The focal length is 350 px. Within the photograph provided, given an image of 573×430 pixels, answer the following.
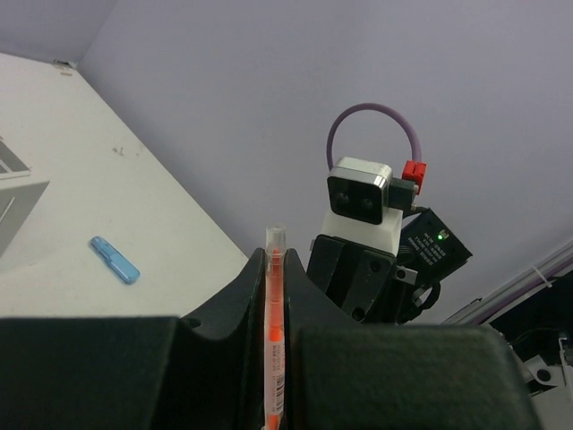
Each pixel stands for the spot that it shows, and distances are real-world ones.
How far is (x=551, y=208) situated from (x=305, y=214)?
0.48 m

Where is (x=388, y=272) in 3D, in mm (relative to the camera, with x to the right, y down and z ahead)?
(65, 37, 234)

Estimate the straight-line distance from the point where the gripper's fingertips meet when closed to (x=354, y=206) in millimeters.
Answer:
119

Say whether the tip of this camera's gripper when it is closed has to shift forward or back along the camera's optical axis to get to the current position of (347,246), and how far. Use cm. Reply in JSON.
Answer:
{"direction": "forward", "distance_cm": 10.1}

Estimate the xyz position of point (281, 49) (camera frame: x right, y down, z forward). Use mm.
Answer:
(-22, -349, 722)

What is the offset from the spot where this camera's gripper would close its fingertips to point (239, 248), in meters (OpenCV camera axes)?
(-0.115, 0.048, 0.672)

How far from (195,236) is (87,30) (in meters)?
0.55

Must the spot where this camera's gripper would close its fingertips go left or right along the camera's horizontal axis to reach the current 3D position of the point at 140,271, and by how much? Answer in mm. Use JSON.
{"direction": "left", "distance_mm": 223}

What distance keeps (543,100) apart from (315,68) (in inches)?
16.80

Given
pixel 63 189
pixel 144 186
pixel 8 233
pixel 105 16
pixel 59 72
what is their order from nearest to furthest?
pixel 8 233 → pixel 63 189 → pixel 144 186 → pixel 59 72 → pixel 105 16

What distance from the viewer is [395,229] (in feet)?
0.82

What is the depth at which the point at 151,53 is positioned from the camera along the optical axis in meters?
0.79

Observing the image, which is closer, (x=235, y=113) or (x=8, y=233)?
(x=8, y=233)

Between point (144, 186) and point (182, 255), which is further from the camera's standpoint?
point (144, 186)

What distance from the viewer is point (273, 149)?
0.77 metres

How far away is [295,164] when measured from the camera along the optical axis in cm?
76.1

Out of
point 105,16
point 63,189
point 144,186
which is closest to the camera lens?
point 63,189

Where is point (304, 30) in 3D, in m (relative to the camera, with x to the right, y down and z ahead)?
(0.026, -0.381, 0.703)

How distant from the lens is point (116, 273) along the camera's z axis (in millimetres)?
492

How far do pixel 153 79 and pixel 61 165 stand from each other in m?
0.34

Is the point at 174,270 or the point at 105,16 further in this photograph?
the point at 105,16

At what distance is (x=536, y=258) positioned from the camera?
26.70 inches

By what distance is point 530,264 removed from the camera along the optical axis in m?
0.68

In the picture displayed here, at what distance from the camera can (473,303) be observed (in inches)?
28.26

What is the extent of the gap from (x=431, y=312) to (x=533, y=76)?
0.49m

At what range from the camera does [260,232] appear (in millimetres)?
811

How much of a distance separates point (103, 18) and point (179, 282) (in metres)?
0.65
